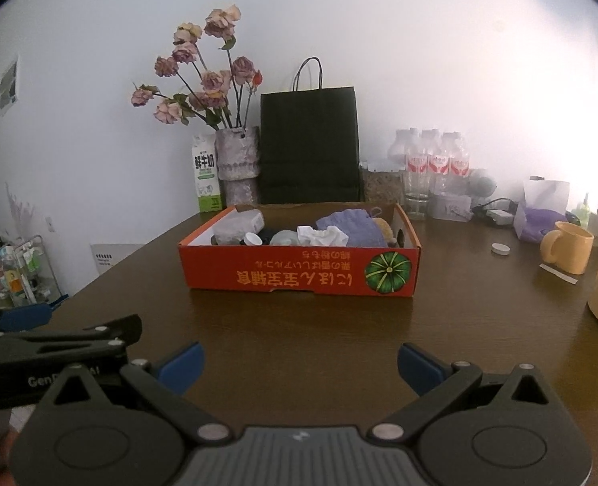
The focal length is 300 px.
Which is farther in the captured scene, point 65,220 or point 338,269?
point 65,220

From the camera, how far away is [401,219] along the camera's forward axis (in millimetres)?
490

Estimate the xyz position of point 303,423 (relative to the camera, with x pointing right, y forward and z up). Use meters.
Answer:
(0.003, 0.214, -0.148)

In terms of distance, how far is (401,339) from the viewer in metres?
0.302

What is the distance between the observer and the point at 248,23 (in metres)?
0.737

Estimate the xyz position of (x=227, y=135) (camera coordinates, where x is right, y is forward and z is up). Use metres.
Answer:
(-0.196, 0.768, 0.298)

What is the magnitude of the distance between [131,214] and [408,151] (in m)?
1.062

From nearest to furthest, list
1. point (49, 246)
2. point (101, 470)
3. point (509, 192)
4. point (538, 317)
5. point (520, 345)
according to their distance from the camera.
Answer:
1. point (101, 470)
2. point (520, 345)
3. point (538, 317)
4. point (509, 192)
5. point (49, 246)

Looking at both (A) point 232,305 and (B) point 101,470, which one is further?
(A) point 232,305

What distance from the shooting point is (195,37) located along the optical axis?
1.981 feet

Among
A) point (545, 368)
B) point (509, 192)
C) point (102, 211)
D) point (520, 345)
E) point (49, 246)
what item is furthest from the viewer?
point (49, 246)

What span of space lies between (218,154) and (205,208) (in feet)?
0.580

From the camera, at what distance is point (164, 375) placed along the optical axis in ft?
0.287

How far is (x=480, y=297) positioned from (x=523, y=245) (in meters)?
0.301

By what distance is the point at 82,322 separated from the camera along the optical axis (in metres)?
0.361

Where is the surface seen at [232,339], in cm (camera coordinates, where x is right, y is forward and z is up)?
(-7.6, 32.2, -10.9)

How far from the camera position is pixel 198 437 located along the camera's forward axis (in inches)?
1.92

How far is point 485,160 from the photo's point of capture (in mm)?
730

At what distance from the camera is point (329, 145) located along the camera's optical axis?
72.5 cm

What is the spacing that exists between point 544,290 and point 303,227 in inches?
16.18

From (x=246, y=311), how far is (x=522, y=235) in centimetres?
61.2

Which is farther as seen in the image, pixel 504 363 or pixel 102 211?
pixel 102 211

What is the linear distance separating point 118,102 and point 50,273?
1235mm
